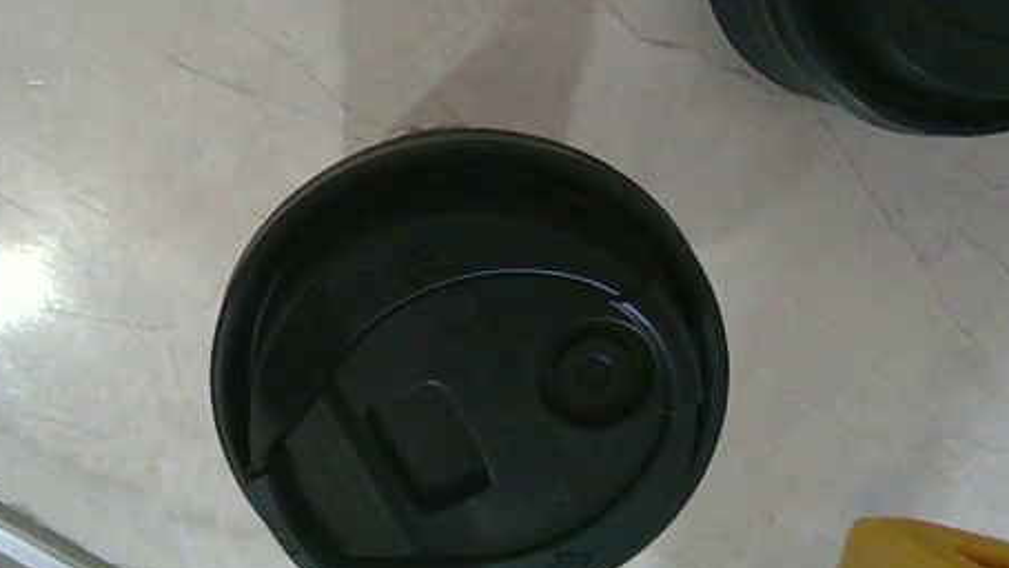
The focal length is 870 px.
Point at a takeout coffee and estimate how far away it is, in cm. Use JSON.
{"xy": [471, 369], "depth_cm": 13.3}
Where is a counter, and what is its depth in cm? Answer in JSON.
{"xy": [18, 45], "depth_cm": 24.2}
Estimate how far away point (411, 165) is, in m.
0.136
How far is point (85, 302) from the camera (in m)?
0.264
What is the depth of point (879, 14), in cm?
17.1
